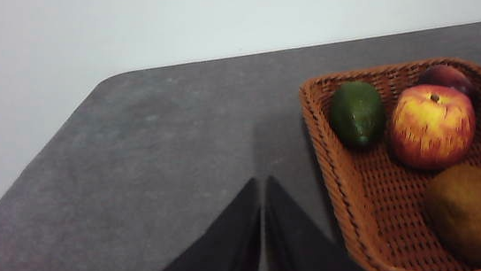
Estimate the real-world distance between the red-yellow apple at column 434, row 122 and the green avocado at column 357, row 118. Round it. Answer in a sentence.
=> Measured point to point, the red-yellow apple at column 434, row 122 and the green avocado at column 357, row 118 are 7 centimeters apart.
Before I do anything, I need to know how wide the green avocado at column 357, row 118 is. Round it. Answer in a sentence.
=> To fit around the green avocado at column 357, row 118, the fingers should spread 5 centimeters.
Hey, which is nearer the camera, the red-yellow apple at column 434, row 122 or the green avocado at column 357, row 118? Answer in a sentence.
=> Out of the red-yellow apple at column 434, row 122 and the green avocado at column 357, row 118, closest to the camera is the red-yellow apple.
